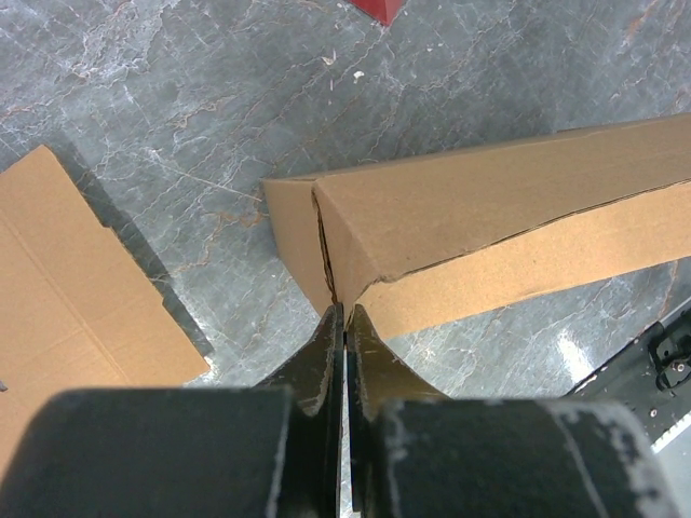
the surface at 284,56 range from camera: 308 mm
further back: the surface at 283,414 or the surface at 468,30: The surface at 468,30
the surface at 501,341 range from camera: 384 mm
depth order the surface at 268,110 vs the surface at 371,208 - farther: The surface at 268,110
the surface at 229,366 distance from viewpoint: 320 mm
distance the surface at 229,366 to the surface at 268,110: 193 mm
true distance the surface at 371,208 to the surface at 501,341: 283 mm
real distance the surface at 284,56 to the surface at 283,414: 320 mm
